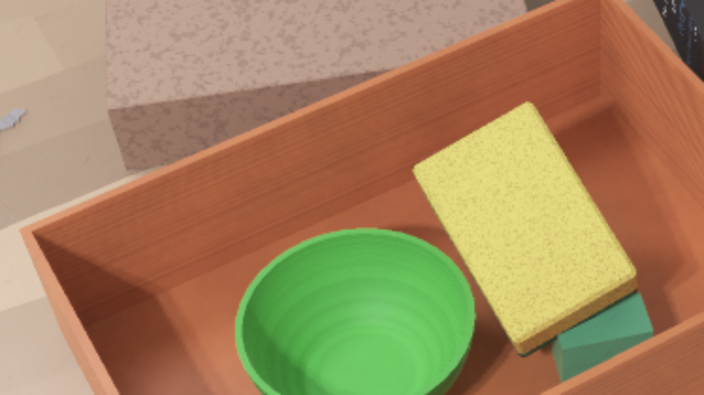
closer to camera (the sponge at pixel x=526, y=228 vs the spot at pixel x=663, y=14):
sponge at pixel x=526, y=228
the spot at pixel x=688, y=98 → the sponge at pixel x=526, y=228 length (inches):
4.5
lens-to-spot at pixel x=680, y=222 distance (inches):
30.9
